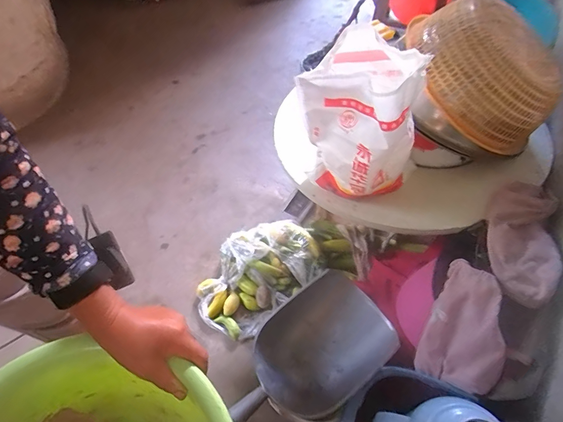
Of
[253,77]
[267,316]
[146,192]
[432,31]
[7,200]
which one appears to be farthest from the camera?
[253,77]

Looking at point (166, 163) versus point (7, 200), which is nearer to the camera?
point (7, 200)

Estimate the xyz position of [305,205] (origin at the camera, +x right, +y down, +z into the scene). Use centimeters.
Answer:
(7.9, -1.8, 119.3)

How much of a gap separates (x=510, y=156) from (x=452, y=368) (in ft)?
1.43

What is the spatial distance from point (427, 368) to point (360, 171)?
0.36 m

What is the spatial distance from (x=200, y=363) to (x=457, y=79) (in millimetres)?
617

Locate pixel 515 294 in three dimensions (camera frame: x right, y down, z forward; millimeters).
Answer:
(392, 141, 607)

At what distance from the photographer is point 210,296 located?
975 millimetres

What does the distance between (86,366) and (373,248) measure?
31.57 inches

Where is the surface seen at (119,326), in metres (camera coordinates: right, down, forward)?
(-0.169, 0.119, 0.347)

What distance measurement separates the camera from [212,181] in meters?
1.31

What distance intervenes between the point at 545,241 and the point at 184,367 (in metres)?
0.65

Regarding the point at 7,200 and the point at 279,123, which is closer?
the point at 7,200

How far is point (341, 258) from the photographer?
42.24 inches

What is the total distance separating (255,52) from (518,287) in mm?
1830

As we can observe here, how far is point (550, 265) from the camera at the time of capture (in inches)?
24.67

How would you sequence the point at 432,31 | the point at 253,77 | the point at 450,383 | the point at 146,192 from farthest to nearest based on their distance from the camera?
the point at 253,77, the point at 146,192, the point at 432,31, the point at 450,383

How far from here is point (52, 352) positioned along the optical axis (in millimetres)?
392

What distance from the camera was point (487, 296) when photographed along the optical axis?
23.22 inches

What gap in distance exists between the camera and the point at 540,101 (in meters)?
0.64

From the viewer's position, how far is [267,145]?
4.907 ft

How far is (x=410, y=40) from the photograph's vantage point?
721 mm

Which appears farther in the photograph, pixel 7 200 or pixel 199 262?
pixel 199 262
